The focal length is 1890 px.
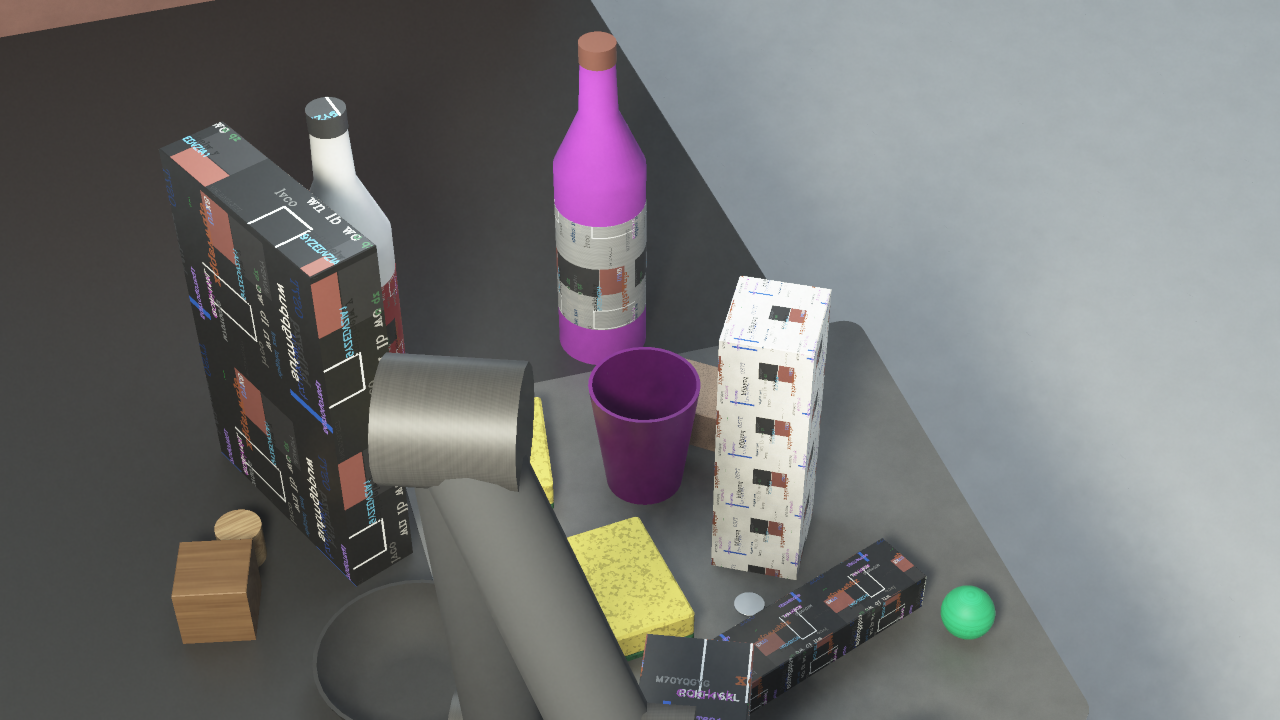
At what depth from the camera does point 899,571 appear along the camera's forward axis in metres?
1.40

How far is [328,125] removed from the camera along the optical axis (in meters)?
1.38

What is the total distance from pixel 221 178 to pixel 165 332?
37.9 cm

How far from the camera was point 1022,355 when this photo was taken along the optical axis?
8.504 ft

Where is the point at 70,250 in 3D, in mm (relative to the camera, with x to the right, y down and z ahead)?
(-528, -101, 1751)

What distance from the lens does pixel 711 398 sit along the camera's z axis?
154.2 cm

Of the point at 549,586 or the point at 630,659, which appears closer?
the point at 549,586

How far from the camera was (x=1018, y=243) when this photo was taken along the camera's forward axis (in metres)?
2.78

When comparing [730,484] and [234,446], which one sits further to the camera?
[234,446]

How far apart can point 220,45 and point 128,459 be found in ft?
2.06

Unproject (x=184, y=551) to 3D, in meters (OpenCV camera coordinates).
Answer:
(-0.337, 0.142, 1.397)

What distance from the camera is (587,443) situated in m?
1.56

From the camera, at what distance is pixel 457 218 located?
1.79 m

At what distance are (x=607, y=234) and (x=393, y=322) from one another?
0.614ft

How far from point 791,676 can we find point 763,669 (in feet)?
0.10

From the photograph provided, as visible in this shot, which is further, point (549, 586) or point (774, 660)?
point (774, 660)

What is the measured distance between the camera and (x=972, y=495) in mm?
2392
